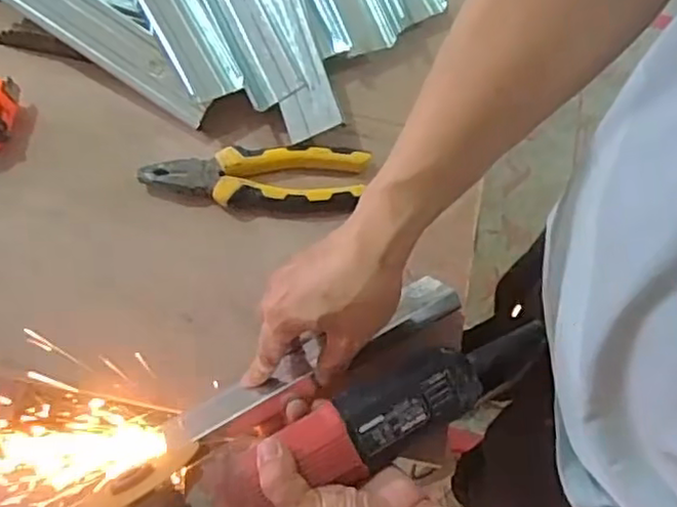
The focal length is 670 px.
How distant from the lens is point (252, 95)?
1.904ft

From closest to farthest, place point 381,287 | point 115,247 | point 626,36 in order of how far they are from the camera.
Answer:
1. point 626,36
2. point 381,287
3. point 115,247

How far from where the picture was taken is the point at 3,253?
565 mm

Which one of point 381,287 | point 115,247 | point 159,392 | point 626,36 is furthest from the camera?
point 115,247

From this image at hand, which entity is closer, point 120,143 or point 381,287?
point 381,287

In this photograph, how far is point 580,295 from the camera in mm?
357

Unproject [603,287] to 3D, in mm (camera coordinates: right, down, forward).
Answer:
(129, 17, 329)

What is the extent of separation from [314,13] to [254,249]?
208mm

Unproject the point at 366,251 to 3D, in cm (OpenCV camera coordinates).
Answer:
(1.7, -0.1, 40.8)

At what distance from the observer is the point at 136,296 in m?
0.556

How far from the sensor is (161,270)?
565 mm

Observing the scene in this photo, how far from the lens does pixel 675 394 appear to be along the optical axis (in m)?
0.308

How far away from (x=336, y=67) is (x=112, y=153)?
0.717 ft

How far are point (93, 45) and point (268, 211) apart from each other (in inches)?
8.36

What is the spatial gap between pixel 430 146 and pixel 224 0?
0.302 m

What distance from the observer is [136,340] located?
1.760 feet

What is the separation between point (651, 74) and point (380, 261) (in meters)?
0.175

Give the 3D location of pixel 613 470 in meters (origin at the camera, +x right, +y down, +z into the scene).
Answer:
(0.160, 0.127, 0.387)

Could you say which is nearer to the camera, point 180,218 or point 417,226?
point 417,226

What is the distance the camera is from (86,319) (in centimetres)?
54.6

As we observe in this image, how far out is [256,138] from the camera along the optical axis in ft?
1.960

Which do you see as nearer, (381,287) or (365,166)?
(381,287)

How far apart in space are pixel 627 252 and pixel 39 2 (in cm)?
52.4
